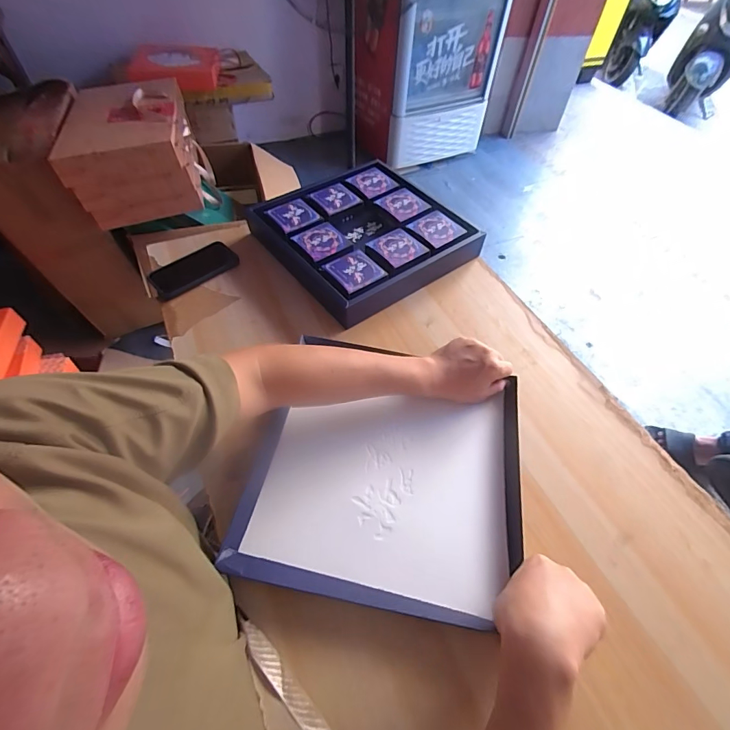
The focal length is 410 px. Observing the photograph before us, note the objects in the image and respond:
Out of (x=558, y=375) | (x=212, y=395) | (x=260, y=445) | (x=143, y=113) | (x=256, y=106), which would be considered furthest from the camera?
(x=256, y=106)

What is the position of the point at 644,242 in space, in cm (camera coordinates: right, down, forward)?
(160.3, -70.2, 235.7)

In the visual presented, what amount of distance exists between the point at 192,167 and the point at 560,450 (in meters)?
1.345

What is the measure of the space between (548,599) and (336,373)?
322 mm

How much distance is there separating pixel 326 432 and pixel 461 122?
2550mm

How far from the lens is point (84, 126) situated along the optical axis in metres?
1.145

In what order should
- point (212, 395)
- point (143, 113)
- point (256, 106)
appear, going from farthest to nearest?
point (256, 106) > point (143, 113) > point (212, 395)

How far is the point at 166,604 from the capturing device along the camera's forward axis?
310mm

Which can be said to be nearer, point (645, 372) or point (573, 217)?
point (645, 372)

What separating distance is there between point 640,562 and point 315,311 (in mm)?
609

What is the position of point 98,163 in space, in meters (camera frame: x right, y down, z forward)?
(-0.700, -0.529, 1.080)

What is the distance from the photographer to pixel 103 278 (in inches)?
56.84

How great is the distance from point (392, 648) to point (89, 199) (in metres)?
1.319

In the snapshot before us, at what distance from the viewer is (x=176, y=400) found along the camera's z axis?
0.392 m

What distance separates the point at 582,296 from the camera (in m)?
1.964

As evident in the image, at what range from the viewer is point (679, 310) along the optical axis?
203.2 centimetres

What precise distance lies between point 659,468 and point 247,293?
0.724 meters

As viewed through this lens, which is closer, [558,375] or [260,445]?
[260,445]

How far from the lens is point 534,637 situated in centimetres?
33.1

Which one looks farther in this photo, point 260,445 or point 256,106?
point 256,106

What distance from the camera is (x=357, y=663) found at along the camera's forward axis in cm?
43.6

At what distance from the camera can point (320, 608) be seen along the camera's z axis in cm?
47.0

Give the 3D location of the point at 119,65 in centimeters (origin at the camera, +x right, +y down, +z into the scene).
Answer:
(-114.5, -139.4, 191.4)
